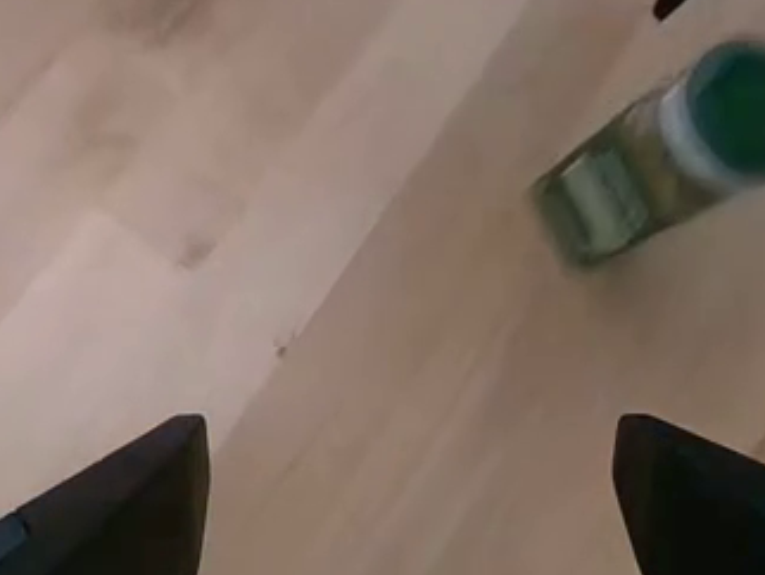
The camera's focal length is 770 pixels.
distance from fingertips to the green-lidded jar, in millimetres?
170 mm
How far is the fingertip position from the green lid, in millimetres?
183 mm
